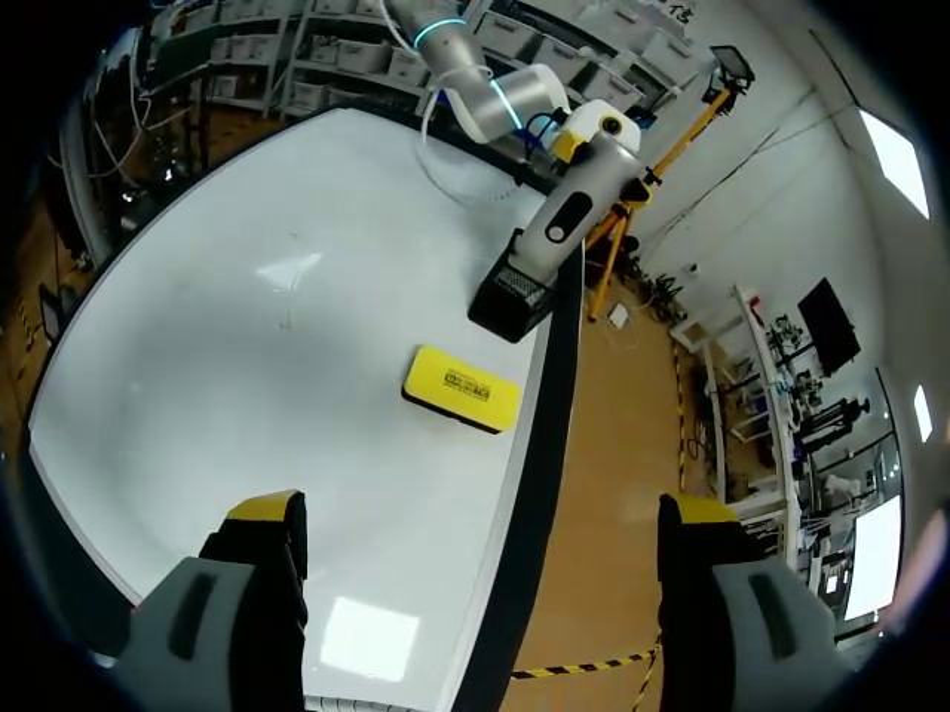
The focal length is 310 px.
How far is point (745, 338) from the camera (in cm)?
258.1
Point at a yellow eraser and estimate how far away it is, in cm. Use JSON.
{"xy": [443, 384], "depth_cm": 28.7}
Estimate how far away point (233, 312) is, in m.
0.241
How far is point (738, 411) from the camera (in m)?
2.353
